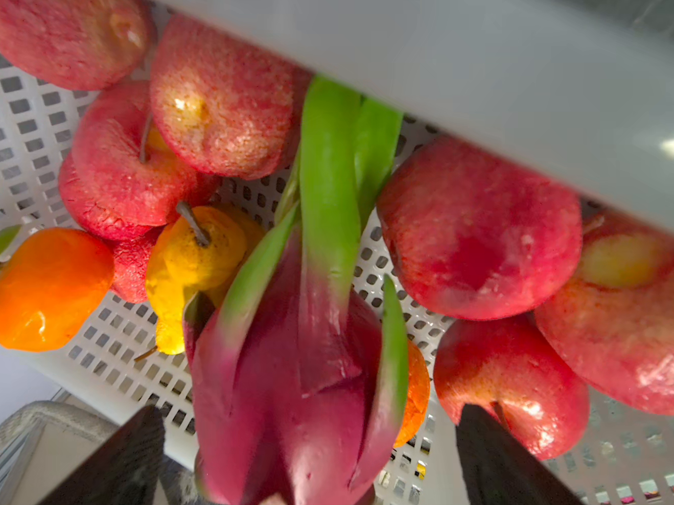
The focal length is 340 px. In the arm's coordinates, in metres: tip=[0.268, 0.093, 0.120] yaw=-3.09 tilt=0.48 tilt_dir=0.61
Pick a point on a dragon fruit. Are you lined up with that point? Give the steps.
Dragon fruit: at (293, 410)
Where the gripper would land: (327, 367)
Offset right in the picture: about -0.006 m
Offset up in the picture: about -0.009 m
Picture right, in the arm's axes = (cos(yaw), sin(yaw)) = (cos(-3.09), sin(-3.09)) = (-0.999, -0.052)
Picture up, in the arm's axes = (-sin(yaw), cos(yaw)) = (0.052, -0.999)
Move = offset right * picture right + offset up * picture up = -0.006 * (-0.999, -0.052) + (-0.009) * (0.052, -0.999) = (0.006, 0.009) m
Target = tip + move = (0.268, 0.093) + (0.006, 0.009) = (0.274, 0.102) m
Length of the move = sqrt(0.006^2 + 0.009^2) = 0.011 m
Lined up (within 0.02 m)? 0.011 < 0.02, so yes
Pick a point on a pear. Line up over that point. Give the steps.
Pear: at (192, 255)
Where the gripper would land: (327, 367)
Offset right in the picture: about -0.065 m
Offset up in the picture: about 0.001 m
Picture right, in the arm's axes = (cos(yaw), sin(yaw)) = (cos(-3.09), sin(-3.09)) = (-0.999, -0.052)
Picture up, in the arm's axes = (-sin(yaw), cos(yaw)) = (0.052, -0.999)
Move = offset right * picture right + offset up * picture up = -0.065 * (-0.999, -0.052) + 0.001 * (0.052, -0.999) = (0.065, 0.002) m
Target = tip + move = (0.268, 0.093) + (0.065, 0.002) = (0.333, 0.095) m
Length of the move = sqrt(0.065^2 + 0.002^2) = 0.065 m
Already lined up (within 0.02 m)? 0.065 >= 0.02, so no
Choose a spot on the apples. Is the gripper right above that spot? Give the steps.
Apples: at (478, 229)
Where the gripper would land: (327, 367)
Offset right in the picture: about 0.030 m
Offset up in the picture: about 0.039 m
Picture right, in the arm's axes = (cos(yaw), sin(yaw)) = (cos(-3.09), sin(-3.09)) = (-0.999, -0.052)
Picture up, in the arm's axes = (-sin(yaw), cos(yaw)) = (0.052, -0.999)
Move = offset right * picture right + offset up * picture up = 0.030 * (-0.999, -0.052) + 0.039 * (0.052, -0.999) = (-0.028, -0.041) m
Target = tip + move = (0.268, 0.093) + (-0.028, -0.041) = (0.240, 0.052) m
Length of the move = sqrt((-0.028)^2 + (-0.041)^2) = 0.050 m
Lined up (within 0.02 m)? 0.050 >= 0.02, so no
